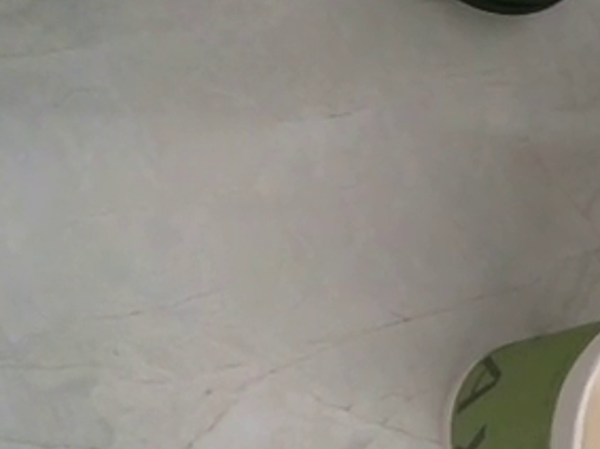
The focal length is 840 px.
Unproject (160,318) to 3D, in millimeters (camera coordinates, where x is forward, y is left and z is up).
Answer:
(285, 45, -31)

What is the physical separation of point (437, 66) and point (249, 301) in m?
0.120

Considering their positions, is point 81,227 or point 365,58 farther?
point 365,58

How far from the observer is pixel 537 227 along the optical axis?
0.330 meters

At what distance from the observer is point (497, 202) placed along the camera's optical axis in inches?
12.86

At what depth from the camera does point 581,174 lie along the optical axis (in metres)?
0.340

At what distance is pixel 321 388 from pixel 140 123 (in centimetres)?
11.0

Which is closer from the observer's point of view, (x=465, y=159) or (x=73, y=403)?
(x=73, y=403)

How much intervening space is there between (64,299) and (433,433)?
5.39 inches

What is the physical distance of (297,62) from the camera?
31.3cm

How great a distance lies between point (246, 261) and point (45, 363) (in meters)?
0.072

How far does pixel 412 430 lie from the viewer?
0.302m

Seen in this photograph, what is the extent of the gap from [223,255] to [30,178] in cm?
6.5

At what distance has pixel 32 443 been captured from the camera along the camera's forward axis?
0.883ft

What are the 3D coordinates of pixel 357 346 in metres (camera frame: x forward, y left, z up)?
(0.302, -0.021, -0.044)

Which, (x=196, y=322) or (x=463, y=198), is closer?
(x=196, y=322)

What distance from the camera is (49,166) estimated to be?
28.4 centimetres

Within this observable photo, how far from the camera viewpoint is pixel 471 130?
0.328 m

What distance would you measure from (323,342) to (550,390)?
98mm

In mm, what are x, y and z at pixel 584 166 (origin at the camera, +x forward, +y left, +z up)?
(341, -120, 25)

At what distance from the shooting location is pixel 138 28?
29.9 centimetres
